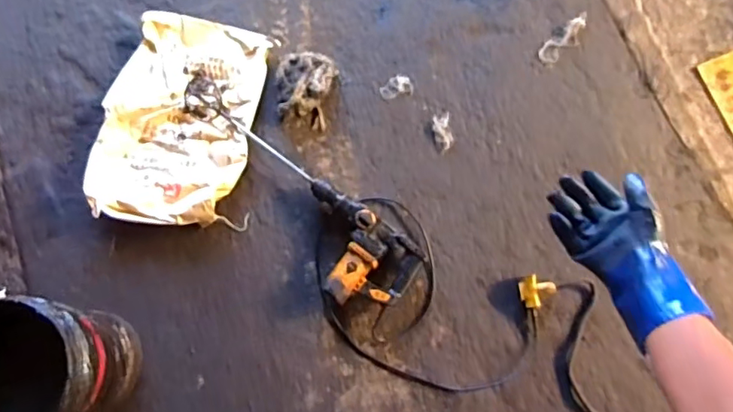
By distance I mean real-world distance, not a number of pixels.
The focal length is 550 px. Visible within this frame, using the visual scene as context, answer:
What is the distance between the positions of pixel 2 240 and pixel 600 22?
193.3cm

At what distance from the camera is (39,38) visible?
1724mm

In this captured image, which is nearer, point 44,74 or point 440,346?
point 440,346

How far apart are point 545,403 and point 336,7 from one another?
1.327 metres

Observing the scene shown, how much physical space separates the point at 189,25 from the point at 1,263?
899mm

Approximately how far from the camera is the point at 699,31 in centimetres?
176.1

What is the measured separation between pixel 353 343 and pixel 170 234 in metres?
0.602

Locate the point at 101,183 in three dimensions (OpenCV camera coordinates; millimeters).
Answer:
(-746, -63, 1546)

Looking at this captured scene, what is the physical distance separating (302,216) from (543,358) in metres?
0.777

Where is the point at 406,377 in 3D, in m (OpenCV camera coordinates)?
(0.109, 0.467, 1.490)

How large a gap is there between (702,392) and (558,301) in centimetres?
105.3

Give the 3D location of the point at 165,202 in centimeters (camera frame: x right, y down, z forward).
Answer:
(-56.2, -0.9, 153.6)

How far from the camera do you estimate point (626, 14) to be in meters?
1.744

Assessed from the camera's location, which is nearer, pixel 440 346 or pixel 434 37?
pixel 440 346

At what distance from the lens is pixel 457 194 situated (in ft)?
5.299

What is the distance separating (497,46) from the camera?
171.1 centimetres

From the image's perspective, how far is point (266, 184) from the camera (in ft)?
5.193

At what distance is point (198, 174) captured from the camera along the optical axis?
156.7cm

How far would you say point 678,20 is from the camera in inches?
69.38

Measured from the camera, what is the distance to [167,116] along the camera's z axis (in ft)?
5.326
